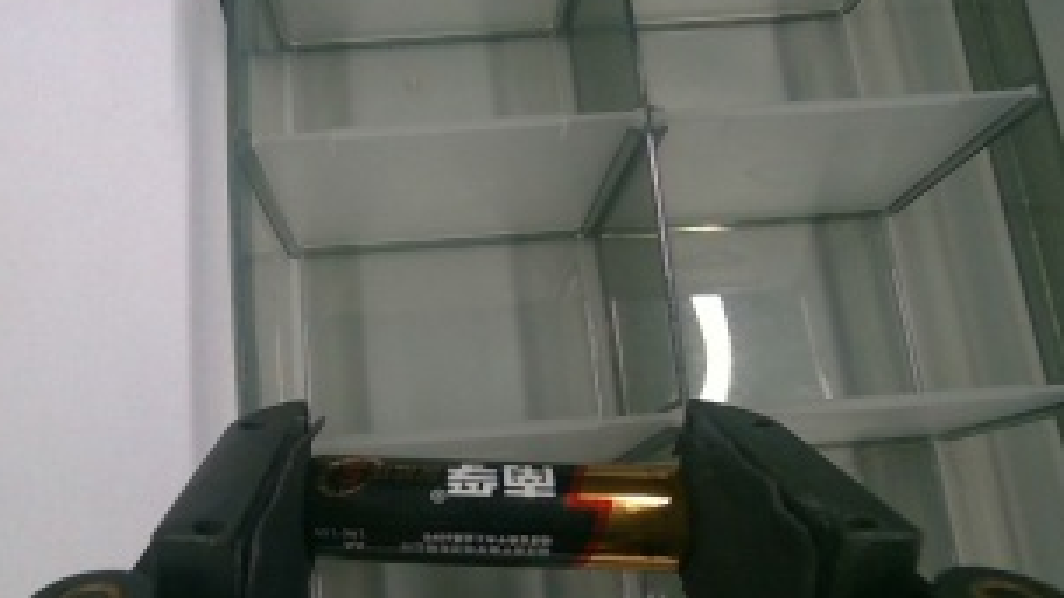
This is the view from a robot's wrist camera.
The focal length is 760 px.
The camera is 14.9 cm above the table.
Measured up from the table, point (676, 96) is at 0.0 cm.
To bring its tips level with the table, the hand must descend 3.8 cm.
